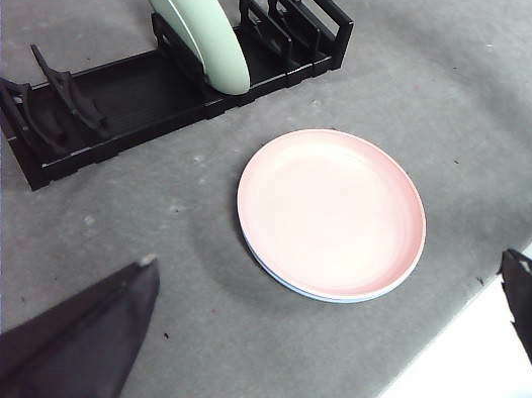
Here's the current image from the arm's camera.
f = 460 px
Input: Looking at the image, how far left or right of the fingertips is the green plate at (187, 4)?
a: left: 13.0 cm
b: right: 13.0 cm
Output: a
Input: Depth of the green plate at (187, 4) from the viewer?
a: 41.2 cm
b: 79.5 cm
Output: a
Input: From the tips of the fingers, how far is it to the pink plate at (330, 210)?
a: 66.8 cm
b: 201.3 cm
c: 116.0 cm
d: 38.5 cm
Output: d
